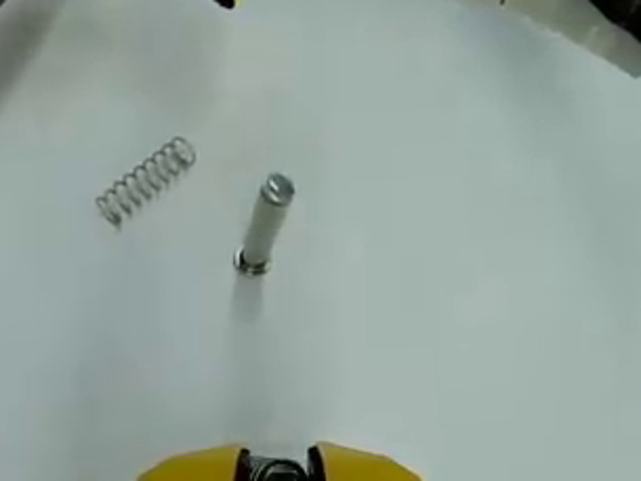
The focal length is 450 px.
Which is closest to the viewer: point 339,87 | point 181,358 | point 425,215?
point 181,358

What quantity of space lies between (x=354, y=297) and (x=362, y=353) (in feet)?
0.09

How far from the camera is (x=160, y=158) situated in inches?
7.94

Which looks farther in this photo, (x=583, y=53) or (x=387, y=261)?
(x=583, y=53)

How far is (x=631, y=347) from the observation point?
0.25m

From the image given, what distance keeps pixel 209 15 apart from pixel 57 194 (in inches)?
6.97

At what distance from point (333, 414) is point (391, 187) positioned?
0.13 meters

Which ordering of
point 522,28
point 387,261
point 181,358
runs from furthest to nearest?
1. point 522,28
2. point 387,261
3. point 181,358

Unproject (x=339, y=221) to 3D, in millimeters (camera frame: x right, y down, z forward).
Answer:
(9, -9, 220)

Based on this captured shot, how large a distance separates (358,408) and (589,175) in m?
0.29

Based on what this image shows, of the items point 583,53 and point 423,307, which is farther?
point 583,53

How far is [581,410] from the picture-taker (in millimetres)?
209

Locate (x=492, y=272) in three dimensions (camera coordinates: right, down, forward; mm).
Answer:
(96, 17, 235)

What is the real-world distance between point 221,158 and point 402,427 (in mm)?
155

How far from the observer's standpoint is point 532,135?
320 mm

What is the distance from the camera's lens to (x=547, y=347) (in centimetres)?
22.2

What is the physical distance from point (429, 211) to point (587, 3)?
4.82 m

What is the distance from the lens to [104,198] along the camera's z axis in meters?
0.18

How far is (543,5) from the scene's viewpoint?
277.1 centimetres

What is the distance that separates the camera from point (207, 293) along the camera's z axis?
182mm

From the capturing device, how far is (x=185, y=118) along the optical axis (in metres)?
0.23

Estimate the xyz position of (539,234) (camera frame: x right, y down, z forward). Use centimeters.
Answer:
(14.2, -0.5, 26.4)

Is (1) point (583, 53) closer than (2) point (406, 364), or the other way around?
(2) point (406, 364)
